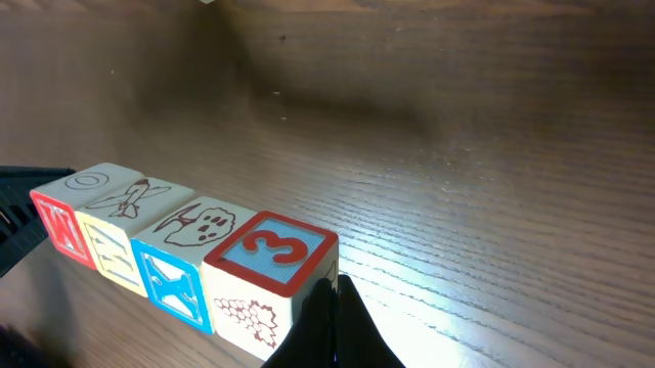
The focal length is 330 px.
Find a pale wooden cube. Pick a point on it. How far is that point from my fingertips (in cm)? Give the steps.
Where the fingertips would meet: at (323, 304), depth: about 9.5 cm
Pale wooden cube: at (264, 267), depth: about 9.2 cm
Ahead = object depth - fingertip depth = 9.2 - 9.5 = -0.3 cm
Right of the fingertips: about -1.6 cm
Down from the fingertips: about -1.1 cm
Straight-line distance = sqrt(ahead^2 + right^2 + down^2) = sqrt((-0.3)^2 + (-1.6)^2 + (-1.1)^2) = 2.0 cm
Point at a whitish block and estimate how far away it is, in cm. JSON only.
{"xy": [171, 245], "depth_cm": 10.2}
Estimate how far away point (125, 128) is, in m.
0.28
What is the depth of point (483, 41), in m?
0.17
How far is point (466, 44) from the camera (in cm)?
17.0
